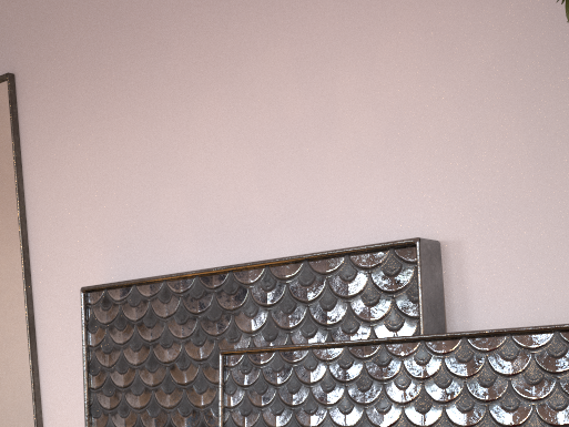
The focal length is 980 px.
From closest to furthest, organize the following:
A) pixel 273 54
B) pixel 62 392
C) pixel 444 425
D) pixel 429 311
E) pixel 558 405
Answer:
pixel 558 405 → pixel 444 425 → pixel 429 311 → pixel 273 54 → pixel 62 392

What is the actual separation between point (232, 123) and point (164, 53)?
355 millimetres

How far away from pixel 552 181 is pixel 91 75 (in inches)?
64.1

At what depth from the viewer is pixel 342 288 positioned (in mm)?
2444

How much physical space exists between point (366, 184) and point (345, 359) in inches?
18.3

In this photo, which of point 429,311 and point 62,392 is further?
point 62,392

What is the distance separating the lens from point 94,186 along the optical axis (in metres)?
3.20

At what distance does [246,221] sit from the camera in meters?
2.77

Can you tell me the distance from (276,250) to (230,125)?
39 centimetres

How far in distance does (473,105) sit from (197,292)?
3.07 feet

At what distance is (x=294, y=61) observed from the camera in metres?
2.69

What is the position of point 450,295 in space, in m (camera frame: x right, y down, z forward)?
(0.40, 0.20, 2.34)

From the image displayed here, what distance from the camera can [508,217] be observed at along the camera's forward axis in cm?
226

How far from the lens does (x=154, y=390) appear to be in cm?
284

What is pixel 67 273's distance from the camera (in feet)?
10.7

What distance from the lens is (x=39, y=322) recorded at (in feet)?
11.0

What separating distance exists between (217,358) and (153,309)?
11.7 inches

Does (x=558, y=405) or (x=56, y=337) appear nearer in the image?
(x=558, y=405)

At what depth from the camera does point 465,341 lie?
2.13 meters

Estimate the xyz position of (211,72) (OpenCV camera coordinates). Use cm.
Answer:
(-21, -40, 289)

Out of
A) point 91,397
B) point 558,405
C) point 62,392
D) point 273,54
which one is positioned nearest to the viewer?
point 558,405

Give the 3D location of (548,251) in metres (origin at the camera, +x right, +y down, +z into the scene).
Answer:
(0.59, 0.08, 2.19)
